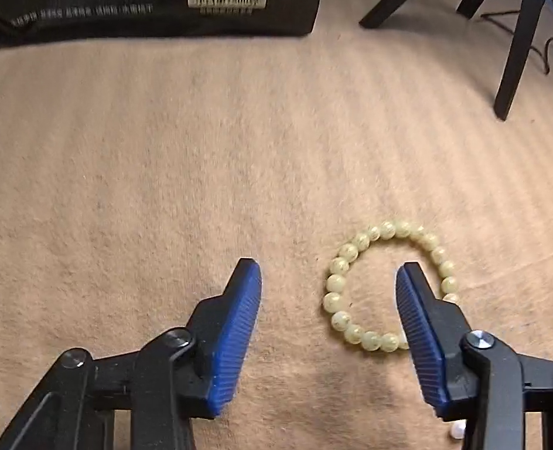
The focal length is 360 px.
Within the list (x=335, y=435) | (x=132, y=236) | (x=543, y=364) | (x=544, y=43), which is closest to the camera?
(x=543, y=364)

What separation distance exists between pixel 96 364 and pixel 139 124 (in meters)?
0.12

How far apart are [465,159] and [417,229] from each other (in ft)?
0.21

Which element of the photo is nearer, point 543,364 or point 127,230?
point 543,364

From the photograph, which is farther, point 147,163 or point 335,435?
point 147,163

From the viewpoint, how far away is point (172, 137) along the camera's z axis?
16.4 centimetres

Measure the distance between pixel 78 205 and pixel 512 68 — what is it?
0.896 ft

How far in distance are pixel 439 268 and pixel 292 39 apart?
162 mm

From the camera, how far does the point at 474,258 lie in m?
0.16

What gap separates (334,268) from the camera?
0.15 m

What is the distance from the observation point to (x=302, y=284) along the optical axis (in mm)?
144

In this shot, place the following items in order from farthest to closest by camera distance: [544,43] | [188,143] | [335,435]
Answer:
[544,43] → [188,143] → [335,435]

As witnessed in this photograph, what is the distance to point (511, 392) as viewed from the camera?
0.187 ft

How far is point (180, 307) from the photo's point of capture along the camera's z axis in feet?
0.44

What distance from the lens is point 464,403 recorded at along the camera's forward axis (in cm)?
6.4

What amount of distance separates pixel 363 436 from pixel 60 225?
15.0 centimetres

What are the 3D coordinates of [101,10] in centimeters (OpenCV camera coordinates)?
(-11.3, -12.4, 17.5)

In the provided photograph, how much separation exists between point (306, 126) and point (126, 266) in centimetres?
10.9

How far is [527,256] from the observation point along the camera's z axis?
0.16 m

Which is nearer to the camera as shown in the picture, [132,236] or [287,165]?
[132,236]

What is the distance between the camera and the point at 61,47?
0.18 meters

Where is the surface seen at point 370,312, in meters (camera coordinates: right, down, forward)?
(0.037, 0.036, 0.142)

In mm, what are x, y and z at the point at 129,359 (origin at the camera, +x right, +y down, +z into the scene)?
(-38, 35, 82)
